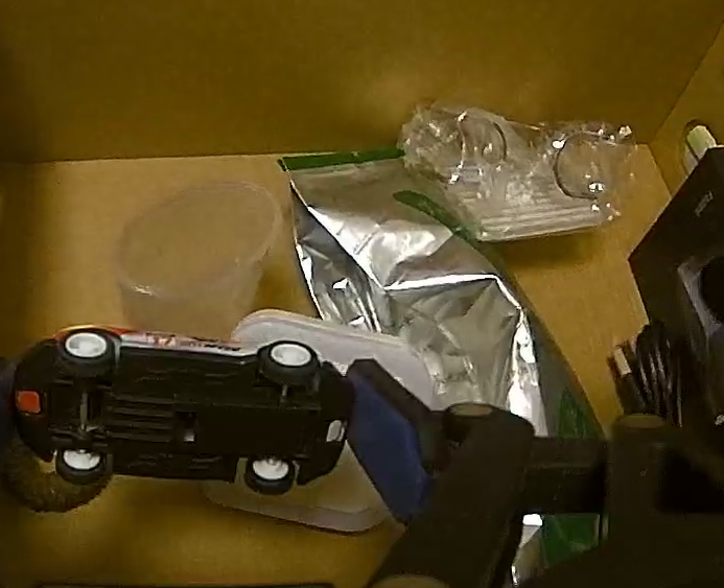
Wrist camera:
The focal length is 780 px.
The Euclidean distance from pixel x=531, y=191 to the foil pouch at pixel x=415, y=273 measures 6.3 cm.
The depth of the open cardboard box at pixel x=310, y=12 is 26.3 cm.
Straight-line distance, the black toy car at pixel x=195, y=408 to the open cardboard box at pixel x=310, y=12: 17.5 cm.
